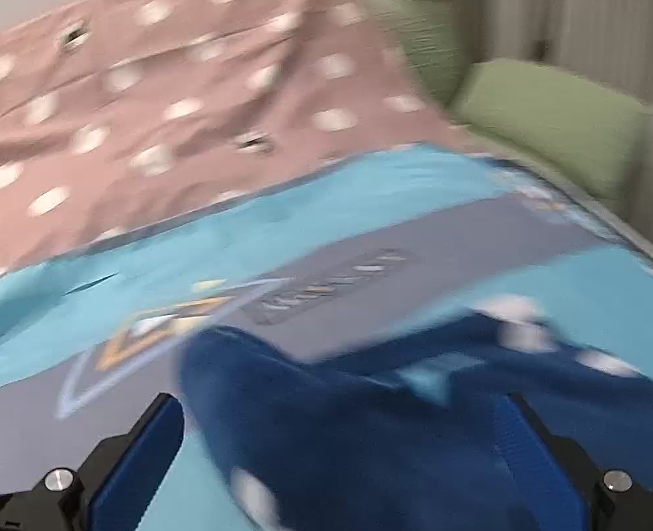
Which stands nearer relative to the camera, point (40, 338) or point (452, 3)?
point (40, 338)

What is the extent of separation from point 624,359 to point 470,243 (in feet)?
0.699

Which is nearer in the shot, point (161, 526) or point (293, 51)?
point (161, 526)

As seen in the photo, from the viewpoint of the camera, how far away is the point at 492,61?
1080 mm

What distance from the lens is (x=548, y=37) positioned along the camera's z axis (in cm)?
99.6

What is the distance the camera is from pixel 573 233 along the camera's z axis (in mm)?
500

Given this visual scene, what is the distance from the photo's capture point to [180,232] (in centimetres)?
58.5

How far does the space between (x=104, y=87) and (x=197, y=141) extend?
0.295 m

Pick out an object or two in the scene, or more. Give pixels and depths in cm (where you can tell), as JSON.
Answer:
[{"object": "pink polka-dot blanket", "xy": [126, 108], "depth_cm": 74.6}, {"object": "dark blue small garment", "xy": [403, 459]}]

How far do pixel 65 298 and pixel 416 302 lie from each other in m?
0.458

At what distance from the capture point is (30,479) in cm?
20.4

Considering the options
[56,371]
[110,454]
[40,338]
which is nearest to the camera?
[110,454]

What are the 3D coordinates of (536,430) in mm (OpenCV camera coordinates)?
(52, 40, 85)

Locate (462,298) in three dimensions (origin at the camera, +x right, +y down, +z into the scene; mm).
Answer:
(118, 28, 342)

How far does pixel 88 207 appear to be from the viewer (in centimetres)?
56.1

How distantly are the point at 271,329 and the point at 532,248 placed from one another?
0.321 metres

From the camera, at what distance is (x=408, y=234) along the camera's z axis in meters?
0.450

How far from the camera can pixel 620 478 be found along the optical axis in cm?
6.0
